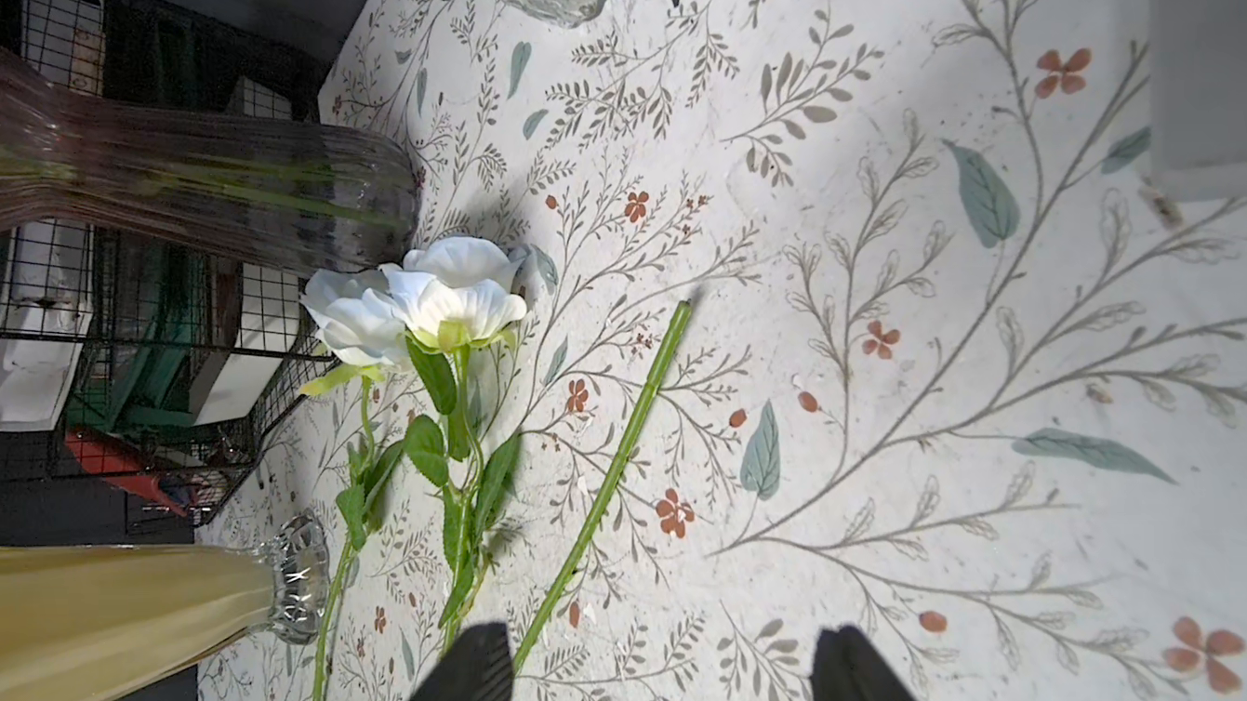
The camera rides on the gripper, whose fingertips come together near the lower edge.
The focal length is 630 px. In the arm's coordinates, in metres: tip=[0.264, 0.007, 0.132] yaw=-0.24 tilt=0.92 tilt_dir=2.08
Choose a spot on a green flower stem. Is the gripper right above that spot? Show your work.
Green flower stem: at (684, 310)
Where the gripper would land: (670, 657)
Error right in the image ≈ -0.094 m, ignoring height (the point only appears right of the landing spot because of the viewpoint)
Error up in the image ≈ 0.071 m
Image right, in the arm's axes = (cos(yaw), sin(yaw)) = (cos(-0.24), sin(-0.24)) = (0.971, -0.238)
Image up, in the arm's axes = (-sin(yaw), cos(yaw)) = (0.238, 0.971)
Move = error right · image right + error up · image up = -0.094 · (0.971, -0.238) + 0.071 · (0.238, 0.971) = (-0.074, 0.091) m
Goal = tip + move = (0.264, 0.007) + (-0.074, 0.091) = (0.190, 0.098) m
Length of the move = √((-0.074)² + 0.091²) = 0.117 m
Lined up (within 0.02 m)? 0.117 ≥ 0.02, so no
